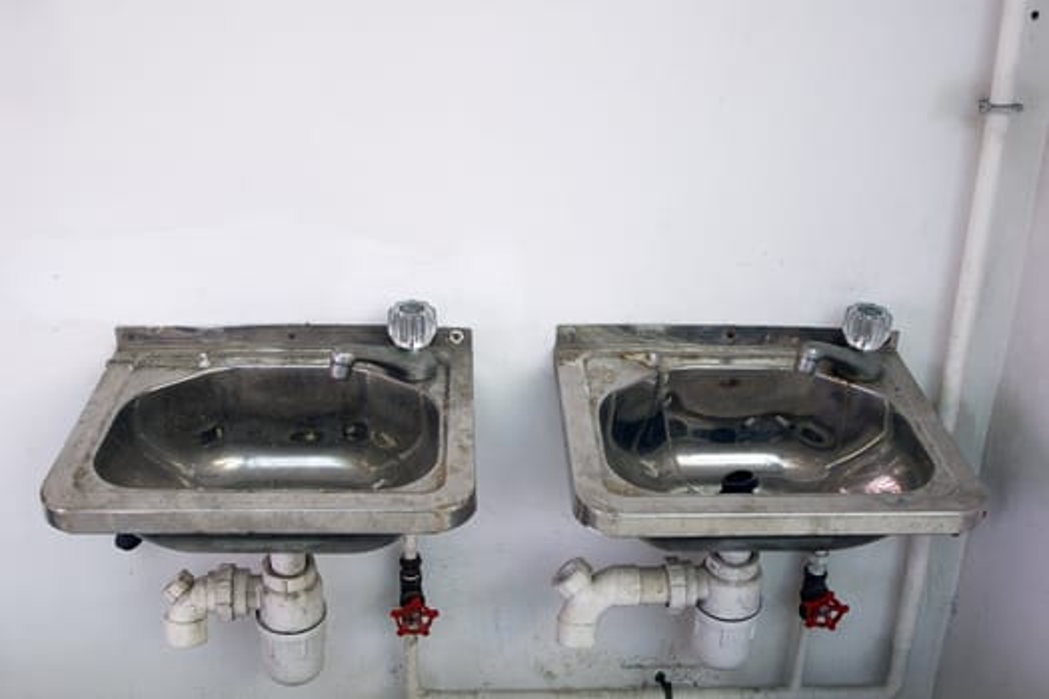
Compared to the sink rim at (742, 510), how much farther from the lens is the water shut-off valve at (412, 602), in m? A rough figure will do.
0.3 m.
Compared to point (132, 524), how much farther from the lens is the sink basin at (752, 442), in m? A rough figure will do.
0.3 m.
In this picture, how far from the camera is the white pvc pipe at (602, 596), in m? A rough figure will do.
1.8 m.
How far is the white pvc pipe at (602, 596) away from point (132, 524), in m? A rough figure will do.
0.6 m.
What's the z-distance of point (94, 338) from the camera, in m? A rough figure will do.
1.8 m.
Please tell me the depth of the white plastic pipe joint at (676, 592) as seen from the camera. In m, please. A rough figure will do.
1.8 m.
